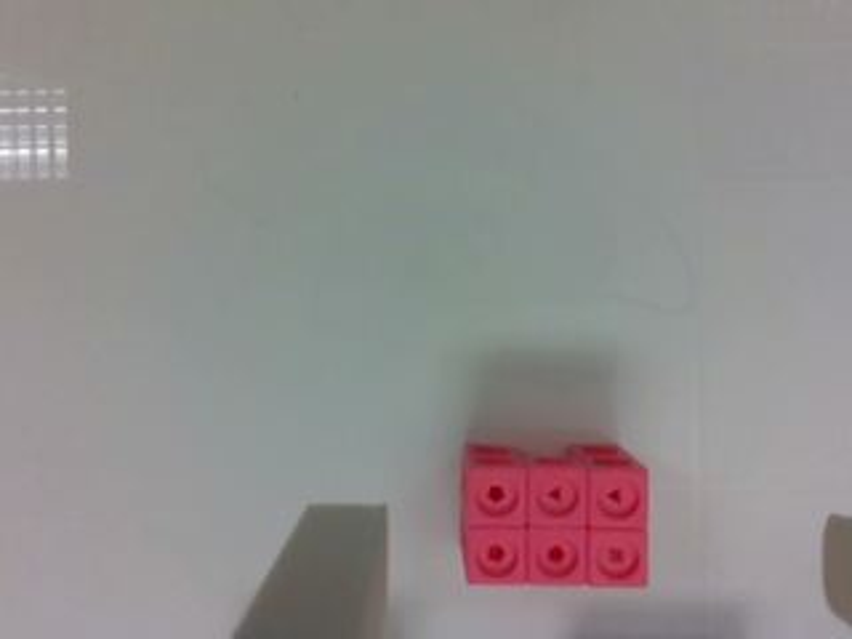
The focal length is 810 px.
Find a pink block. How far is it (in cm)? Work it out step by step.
Position in the image: (616, 549)
Edge pixels: (589, 559), (648, 559)
Apparent size = 648 - 589 = 59 px
Physical size ≈ 1.9 cm
Depth = focal length · physical size / apparent size = 810 · 1.9 / 59 = 26.1 cm
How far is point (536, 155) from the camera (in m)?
0.299
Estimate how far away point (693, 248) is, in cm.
30.1
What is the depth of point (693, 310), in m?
0.301
